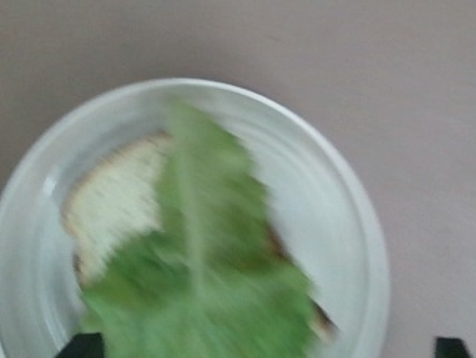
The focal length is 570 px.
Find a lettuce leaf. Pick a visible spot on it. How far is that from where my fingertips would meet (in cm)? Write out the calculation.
Where the fingertips would meet: at (274, 353), depth: about 16.4 cm
Lettuce leaf: at (201, 312), depth: about 26.9 cm
Forward = object depth - fingertip depth = 26.9 - 16.4 = 10.5 cm
Right of the fingertips: about -4.1 cm
Down from the fingertips: about 2.0 cm
Total distance = sqrt(forward^2 + right^2 + down^2) = sqrt(10.5^2 + (-4.1)^2 + 2.0^2) = 11.4 cm
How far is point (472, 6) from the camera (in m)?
0.309
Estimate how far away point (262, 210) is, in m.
0.290
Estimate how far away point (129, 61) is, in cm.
31.5
